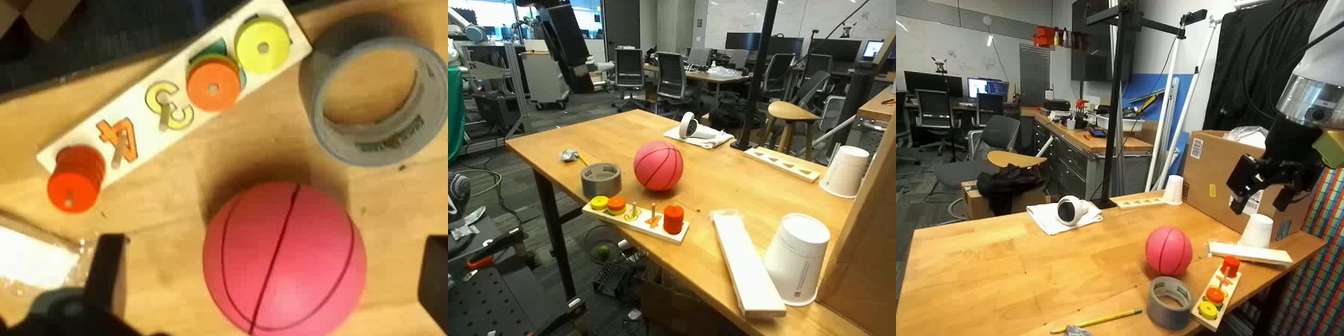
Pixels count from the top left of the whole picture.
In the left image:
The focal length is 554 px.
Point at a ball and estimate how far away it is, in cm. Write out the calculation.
Pixel: (284, 265)
Endpoints: (202, 264), (366, 264)
Size in pixels = 366 - 202 = 164 px
Real size ≈ 11.3 cm
Depth = focal length × real size / size in pixels = 554 × 11.3 / 164 = 38.2 cm
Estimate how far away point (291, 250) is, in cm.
36.5
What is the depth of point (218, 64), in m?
0.363
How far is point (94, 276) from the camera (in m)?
0.130
